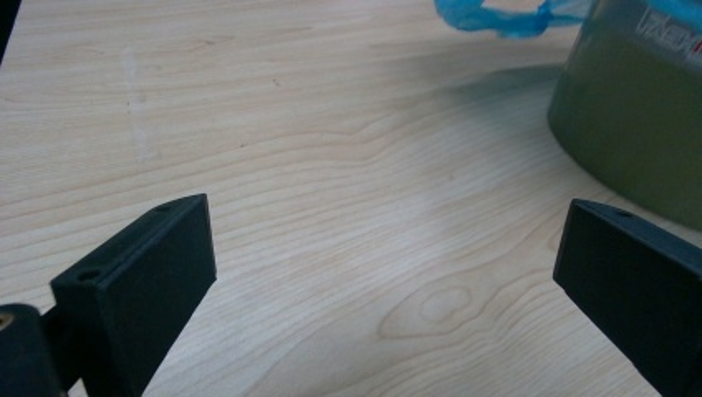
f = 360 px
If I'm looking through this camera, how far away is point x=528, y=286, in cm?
I'd estimate 15.8cm.
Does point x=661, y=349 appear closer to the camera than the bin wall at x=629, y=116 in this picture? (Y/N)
Y
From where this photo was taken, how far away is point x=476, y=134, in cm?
23.3cm, roughly.
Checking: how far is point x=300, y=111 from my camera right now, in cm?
23.8cm or so.
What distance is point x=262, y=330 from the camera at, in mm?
Approximately 138mm.
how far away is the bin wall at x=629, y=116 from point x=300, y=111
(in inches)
That's roughly 7.3in.
